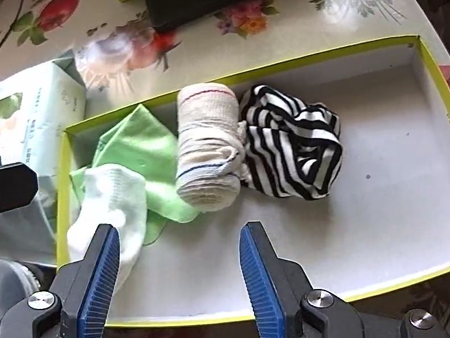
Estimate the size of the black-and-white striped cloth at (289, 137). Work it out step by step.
Physical span ≈ 6.3 cm
Edges: (284, 196), (294, 97)
Span in pixels = √((294 - 284)² + (196 - 97)²) = 100 px
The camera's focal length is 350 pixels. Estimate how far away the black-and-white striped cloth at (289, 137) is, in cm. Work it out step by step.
Depth = focal length × physical span / span in pixels = 350 × 6.3 / 100 = 22.1 cm
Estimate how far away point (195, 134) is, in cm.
21.2
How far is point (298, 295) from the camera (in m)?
0.080
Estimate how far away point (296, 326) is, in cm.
7.0
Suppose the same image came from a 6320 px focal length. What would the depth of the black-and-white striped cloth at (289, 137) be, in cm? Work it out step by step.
Depth = focal length × physical span / span in pixels = 6320 × 6.3 / 100 = 398.2 cm
